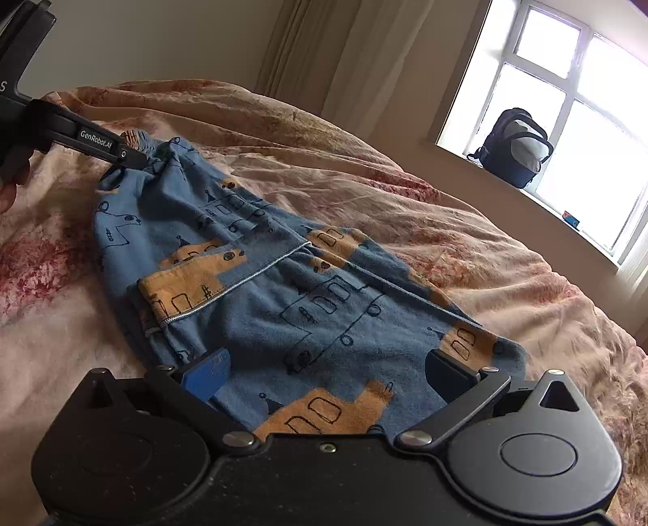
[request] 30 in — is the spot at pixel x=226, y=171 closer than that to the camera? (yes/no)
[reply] Yes.
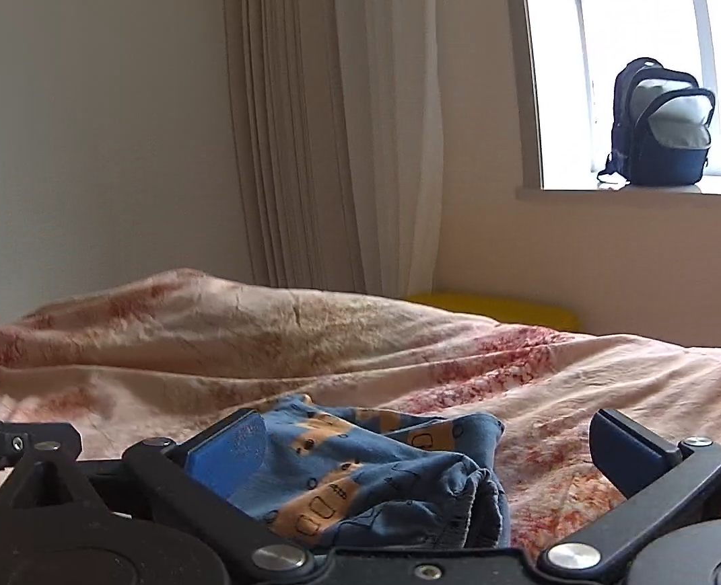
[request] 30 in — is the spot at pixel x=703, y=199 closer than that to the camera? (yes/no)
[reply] No.
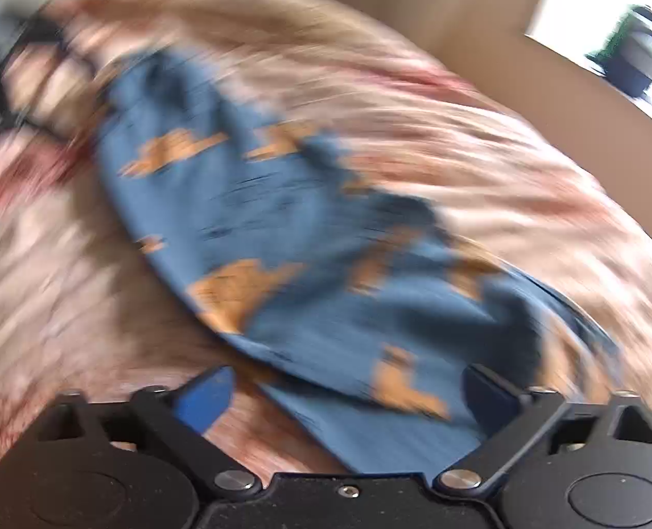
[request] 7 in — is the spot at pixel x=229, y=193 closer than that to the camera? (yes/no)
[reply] No.
